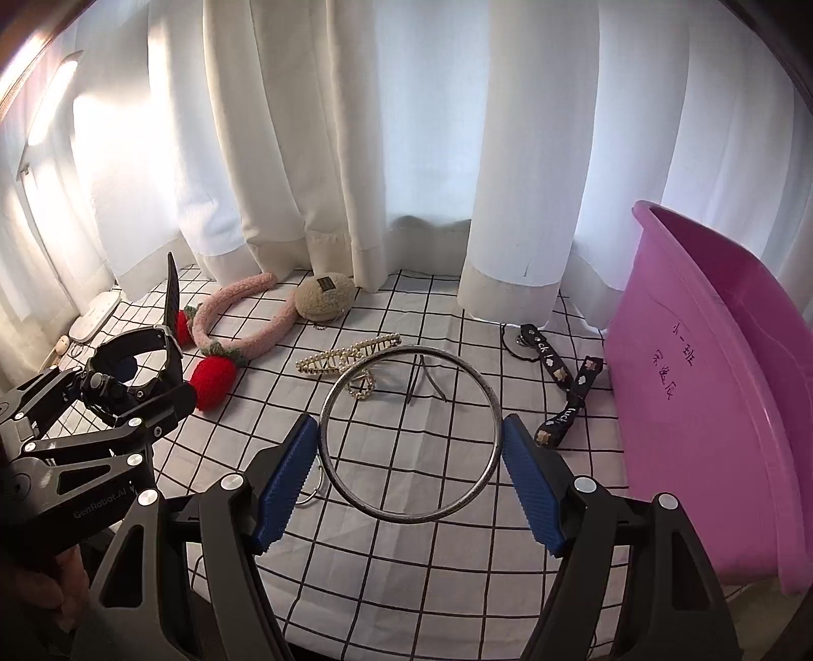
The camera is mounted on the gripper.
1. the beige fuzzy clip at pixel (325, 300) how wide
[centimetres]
Around 7.8 centimetres, I'd say.
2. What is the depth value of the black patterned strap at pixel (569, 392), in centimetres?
The camera is 29.2 centimetres from the black patterned strap at pixel (569, 392).
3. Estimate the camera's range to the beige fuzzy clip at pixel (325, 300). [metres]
Close to 0.355 metres.
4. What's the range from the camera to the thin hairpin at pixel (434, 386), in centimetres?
I'd estimate 31.0 centimetres.
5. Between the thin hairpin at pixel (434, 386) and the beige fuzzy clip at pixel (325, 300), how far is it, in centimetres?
About 16.0 centimetres apart.
